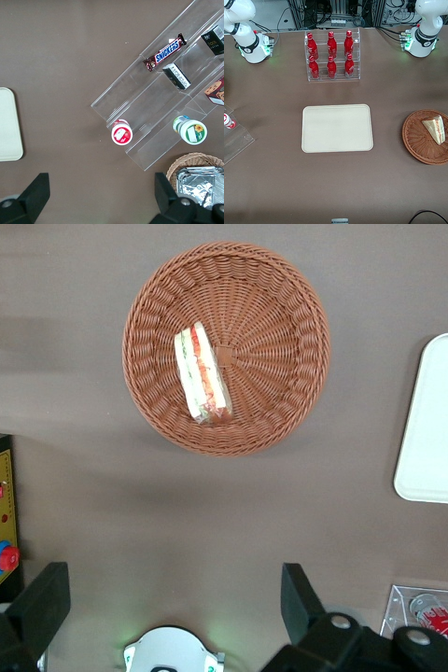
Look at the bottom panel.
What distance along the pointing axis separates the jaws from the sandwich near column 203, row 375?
Estimated 33.2 centimeters.
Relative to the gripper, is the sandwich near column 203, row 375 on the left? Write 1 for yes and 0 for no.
0
